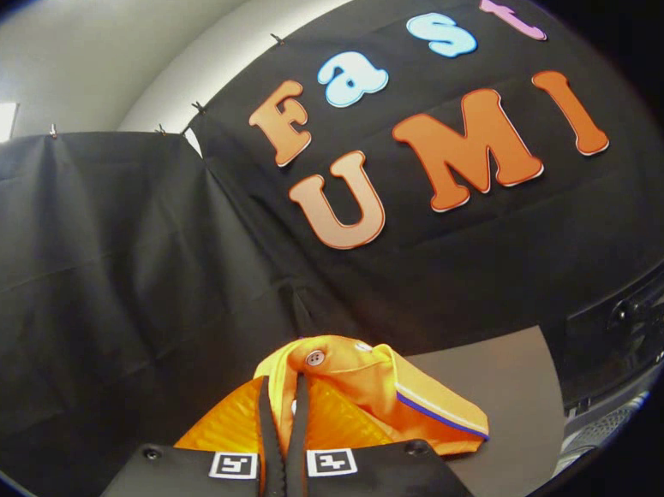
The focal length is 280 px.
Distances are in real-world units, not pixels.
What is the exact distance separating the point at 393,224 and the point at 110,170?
104.6cm

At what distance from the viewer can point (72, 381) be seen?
39.2 cm

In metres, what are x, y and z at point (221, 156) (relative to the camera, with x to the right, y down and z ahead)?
(-0.505, -0.515, 1.195)

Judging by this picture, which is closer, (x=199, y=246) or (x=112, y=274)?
(x=112, y=274)

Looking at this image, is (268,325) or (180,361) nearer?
(180,361)

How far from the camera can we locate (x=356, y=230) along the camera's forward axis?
955mm

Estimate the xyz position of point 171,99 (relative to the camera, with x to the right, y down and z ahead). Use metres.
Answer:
(-1.018, -1.203, 1.424)

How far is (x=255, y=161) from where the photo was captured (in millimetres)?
1102

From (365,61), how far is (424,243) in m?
0.750

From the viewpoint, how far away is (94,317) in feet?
1.752

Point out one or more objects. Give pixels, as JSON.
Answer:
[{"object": "perforated drum", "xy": [601, 428]}, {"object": "washing machine", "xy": [619, 346]}, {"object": "orange garment", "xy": [379, 393]}]

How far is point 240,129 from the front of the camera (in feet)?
3.643

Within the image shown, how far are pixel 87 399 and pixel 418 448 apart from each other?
80.5 cm

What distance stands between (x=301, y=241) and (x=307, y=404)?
1.023m

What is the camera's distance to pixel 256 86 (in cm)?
102.8

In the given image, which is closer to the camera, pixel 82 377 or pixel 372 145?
pixel 82 377

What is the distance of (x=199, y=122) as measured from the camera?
4.101 feet

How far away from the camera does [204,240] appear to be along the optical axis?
95.4 cm
